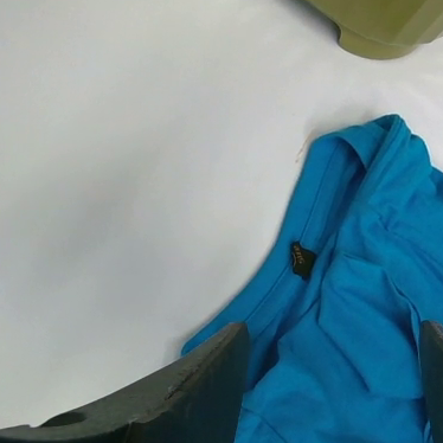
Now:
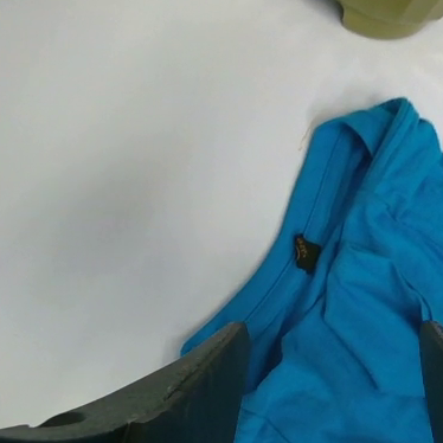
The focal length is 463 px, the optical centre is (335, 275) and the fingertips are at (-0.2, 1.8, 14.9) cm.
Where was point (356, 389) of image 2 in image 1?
[348, 390]
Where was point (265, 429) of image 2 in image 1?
[262, 427]
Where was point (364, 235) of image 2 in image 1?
[357, 243]
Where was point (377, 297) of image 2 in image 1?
[369, 303]
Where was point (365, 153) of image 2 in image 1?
[359, 166]
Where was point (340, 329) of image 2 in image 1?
[334, 333]
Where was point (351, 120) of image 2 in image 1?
[346, 134]
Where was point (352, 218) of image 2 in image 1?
[346, 227]
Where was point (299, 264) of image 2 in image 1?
[295, 270]
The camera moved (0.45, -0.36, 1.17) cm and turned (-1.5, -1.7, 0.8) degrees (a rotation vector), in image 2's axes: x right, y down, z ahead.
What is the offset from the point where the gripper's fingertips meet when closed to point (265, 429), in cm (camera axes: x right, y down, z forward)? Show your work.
Same point in image 1: (262, 427)
Lens distortion: small
With the camera's turn undone = (262, 427) rotated by (1.5, 1.7, -0.8) degrees = (279, 414)
Parallax in y = 414 - 429 = -15 px
Pixels from centre = 414 - 275 = 139 px
Depth = (focal length · move down - pixels from centre · move ahead) / parallax = (463 · (-0.36) - 139 · 1.17) / (-15) = (-166.68 - 162.63) / (-15) = -329.31 / (-15) = 22.0 cm
Right of the camera = (x - centre x) · depth / focal length = (265 - 335) · 22.0 / 463 = -3.3 cm
Down from the camera = (y - centre y) · depth / focal length = (429 - 275) · 22.0 / 463 = 7.3 cm
Offset = (right, down, depth) - fingertips = (-3.3, 7.3, 22.0) - (-0.2, 1.8, 14.9) = (-3.1, 5.5, 7.1) cm
Between the fingers? no
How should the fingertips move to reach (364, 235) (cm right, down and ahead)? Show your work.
Same point in image 1: (357, 243)
Lens distortion: small
With the camera's turn undone = (357, 243) rotated by (1.5, 1.7, -0.8) degrees = (370, 230)
Parallax in x = 370 - 364 = 6 px, too small to triangulate
Depth by eye ≈ 25.7 cm
Right of the camera = (x - centre x) · depth / focal length = (364 - 335) · 25.7 / 463 = 1.6 cm
Down from the camera = (y - centre y) · depth / focal length = (235 - 275) · 25.7 / 463 = -2.2 cm
Offset = (right, down, depth) - fingertips = (1.6, -2.2, 25.7) - (-0.2, 1.8, 14.9) = (1.8, -4.0, 10.8) cm
Between the fingers? no
